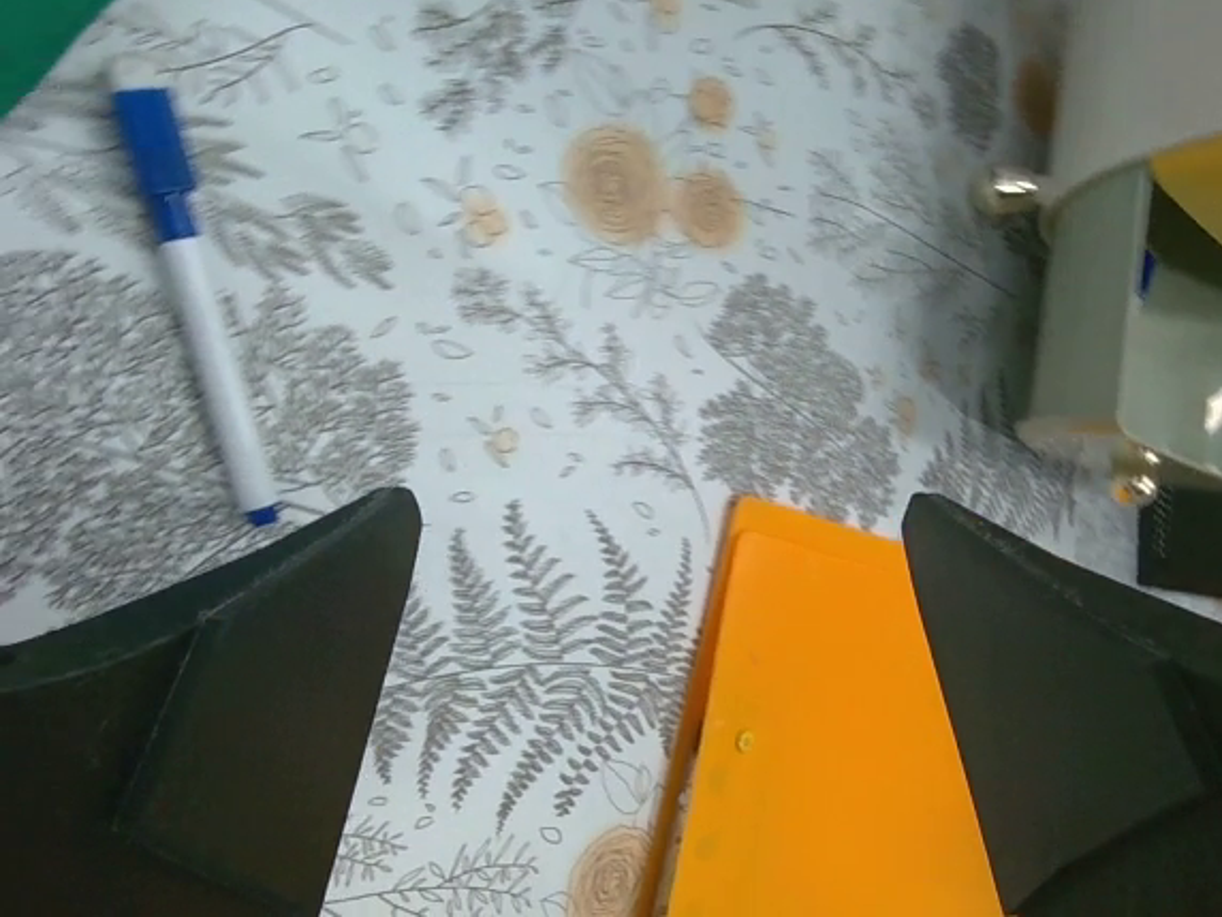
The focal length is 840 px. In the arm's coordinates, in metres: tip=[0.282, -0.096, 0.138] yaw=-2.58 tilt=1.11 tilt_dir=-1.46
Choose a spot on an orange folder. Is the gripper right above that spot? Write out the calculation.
Orange folder: at (827, 800)
Where the gripper would land: (394, 493)
Gap right in the image ≈ 0.181 m
Gap up in the image ≈ -0.127 m
Image right, in the arm's axes = (cos(yaw), sin(yaw)) = (cos(-2.58), sin(-2.58)) = (-0.846, -0.533)
Image up, in the arm's axes = (-sin(yaw), cos(yaw)) = (0.533, -0.846)
Move = gap right · image right + gap up · image up = 0.181 · (-0.846, -0.533) + (-0.127) · (0.533, -0.846) = (-0.221, 0.011) m
Target = tip + move = (0.282, -0.096) + (-0.221, 0.011) = (0.061, -0.085) m
Distance to move = √((-0.221)² + 0.011²) = 0.221 m
Lined up (within 0.02 m)? 0.221 ≥ 0.02, so no
